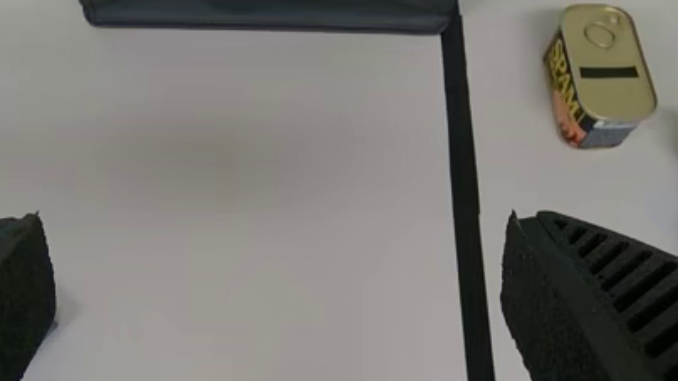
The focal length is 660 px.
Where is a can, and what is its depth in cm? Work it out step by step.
Location: (594, 61)
Edges: (585, 5), (613, 145)
Apparent size = sqrt((613 - 585)^2 + (145 - 5)^2) = 143 px
Actual size ≈ 10.8 cm
Distance = focal length * actual size / apparent size = 660 * 10.8 / 143 = 49.8 cm
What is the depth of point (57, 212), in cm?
47.0
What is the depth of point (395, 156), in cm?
49.3
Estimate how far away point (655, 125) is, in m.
0.508
